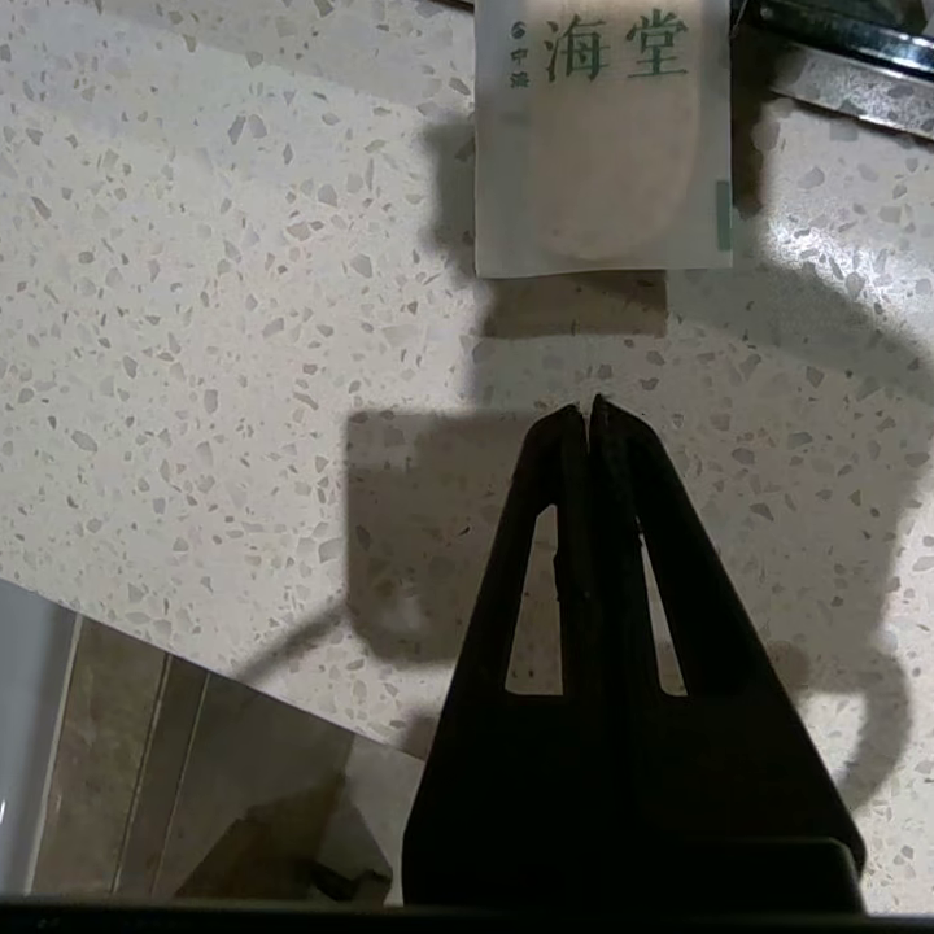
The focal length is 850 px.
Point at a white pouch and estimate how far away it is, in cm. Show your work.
Pixel: (601, 69)
Opposite edges: (477, 138), (728, 137)
Apparent size = sqrt((728 - 477)^2 + (138 - 137)^2) = 251 px
Physical size ≈ 3.6 cm
Distance from the camera = focal length * physical size / apparent size = 850 * 3.6 / 251 = 12.2 cm
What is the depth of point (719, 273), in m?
0.164
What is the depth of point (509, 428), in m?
0.180
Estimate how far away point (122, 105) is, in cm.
18.1
